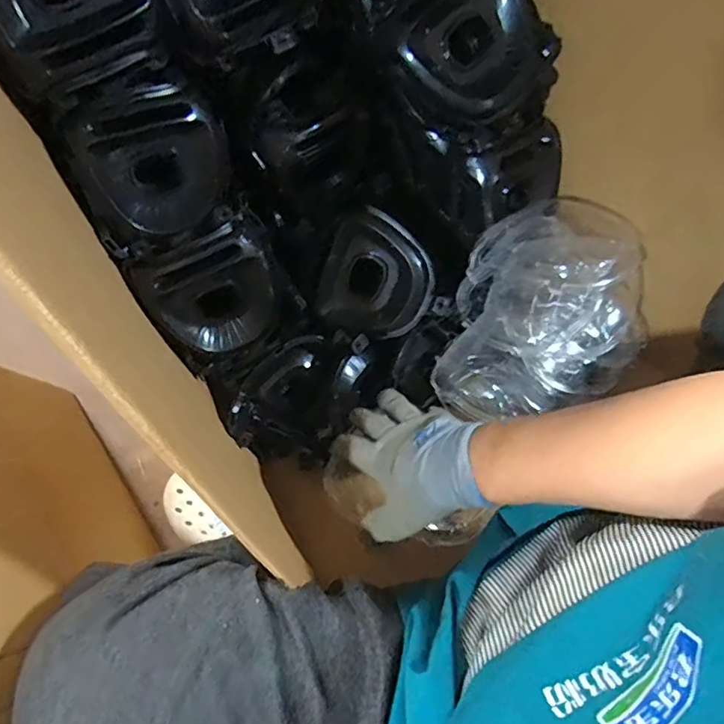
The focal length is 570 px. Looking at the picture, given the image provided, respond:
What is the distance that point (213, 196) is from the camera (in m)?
0.515

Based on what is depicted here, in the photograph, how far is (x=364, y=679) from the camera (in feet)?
1.244

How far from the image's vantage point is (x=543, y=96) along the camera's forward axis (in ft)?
1.824

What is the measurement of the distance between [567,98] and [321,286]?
0.294 meters

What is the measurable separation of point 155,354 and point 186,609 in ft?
0.970

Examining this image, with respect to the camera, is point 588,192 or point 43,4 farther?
point 588,192

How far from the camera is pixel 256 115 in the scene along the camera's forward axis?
0.496 m

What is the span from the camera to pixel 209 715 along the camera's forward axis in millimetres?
341

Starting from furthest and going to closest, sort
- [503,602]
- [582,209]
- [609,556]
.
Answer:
1. [582,209]
2. [503,602]
3. [609,556]

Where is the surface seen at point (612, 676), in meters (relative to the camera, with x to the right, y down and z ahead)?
(0.123, 0.154, 0.278)

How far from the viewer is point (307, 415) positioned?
0.633m

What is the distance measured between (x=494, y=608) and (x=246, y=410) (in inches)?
12.89

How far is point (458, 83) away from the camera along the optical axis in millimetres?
482

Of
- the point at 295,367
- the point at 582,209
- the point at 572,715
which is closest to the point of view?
the point at 572,715

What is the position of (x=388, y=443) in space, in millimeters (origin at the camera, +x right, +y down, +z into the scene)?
(24, 73, 510)

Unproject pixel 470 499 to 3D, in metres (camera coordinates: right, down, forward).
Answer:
(0.083, 0.105, 0.433)

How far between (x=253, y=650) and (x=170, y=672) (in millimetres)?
52

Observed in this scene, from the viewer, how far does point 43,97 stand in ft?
1.413

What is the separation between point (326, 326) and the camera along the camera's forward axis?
1.938 feet

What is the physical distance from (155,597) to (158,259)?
11.32 inches

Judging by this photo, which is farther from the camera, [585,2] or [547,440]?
[585,2]

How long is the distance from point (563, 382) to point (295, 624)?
0.322 meters

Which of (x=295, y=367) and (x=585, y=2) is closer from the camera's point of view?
(x=585, y=2)
